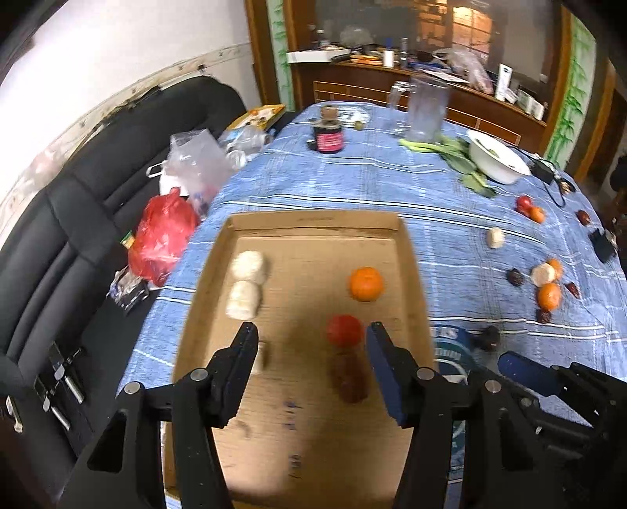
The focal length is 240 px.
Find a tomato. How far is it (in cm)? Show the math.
Pixel: (345, 330)
Edges: (345, 314), (345, 348)
Apparent size = 348 - 314 = 34 px
Real size ≈ 2.9 cm
Depth = focal length × real size / apparent size = 240 × 2.9 / 34 = 20.5 cm
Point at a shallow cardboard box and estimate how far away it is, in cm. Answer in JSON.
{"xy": [314, 219], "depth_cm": 26.8}
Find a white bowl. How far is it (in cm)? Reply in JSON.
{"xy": [495, 163], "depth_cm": 30.7}
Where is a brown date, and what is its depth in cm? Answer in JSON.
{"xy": [349, 378], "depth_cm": 18.0}
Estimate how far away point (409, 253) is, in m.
0.234
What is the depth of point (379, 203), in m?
0.291
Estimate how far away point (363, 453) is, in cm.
14.9
